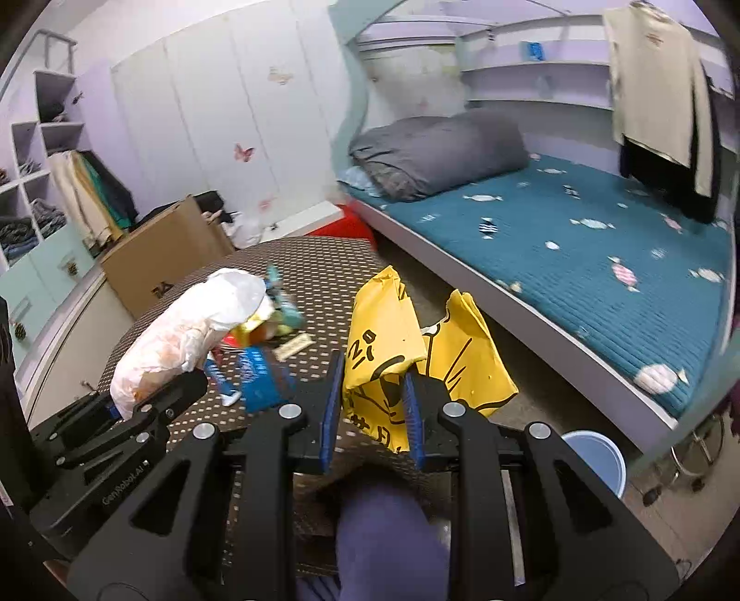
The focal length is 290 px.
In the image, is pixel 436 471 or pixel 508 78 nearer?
pixel 436 471

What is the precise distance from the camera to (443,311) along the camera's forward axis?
4.101ft

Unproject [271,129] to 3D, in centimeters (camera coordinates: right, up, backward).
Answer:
(-58.5, 90.0, -140.9)

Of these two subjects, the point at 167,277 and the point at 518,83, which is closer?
the point at 167,277

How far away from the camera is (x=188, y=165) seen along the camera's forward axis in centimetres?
128.9

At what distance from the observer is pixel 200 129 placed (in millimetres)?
1224

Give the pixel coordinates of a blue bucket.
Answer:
(596,457)

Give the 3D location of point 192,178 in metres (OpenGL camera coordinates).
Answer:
(-1.043, 0.615, -1.334)

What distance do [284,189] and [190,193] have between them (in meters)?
0.587

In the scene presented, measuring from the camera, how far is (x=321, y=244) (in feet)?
1.591

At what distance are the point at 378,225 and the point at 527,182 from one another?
2.599 feet

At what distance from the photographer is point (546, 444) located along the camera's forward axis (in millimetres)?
60

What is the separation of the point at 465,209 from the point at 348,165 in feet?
2.957

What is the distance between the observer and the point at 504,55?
1241mm

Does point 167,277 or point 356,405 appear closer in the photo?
point 356,405

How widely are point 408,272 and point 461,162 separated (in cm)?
65.3

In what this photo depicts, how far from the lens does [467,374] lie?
126 millimetres

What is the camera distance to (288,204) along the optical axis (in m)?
1.664

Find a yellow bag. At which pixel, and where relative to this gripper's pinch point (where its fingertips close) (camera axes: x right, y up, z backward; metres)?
(384, 341), offset (0.003, 0.014, 0.018)
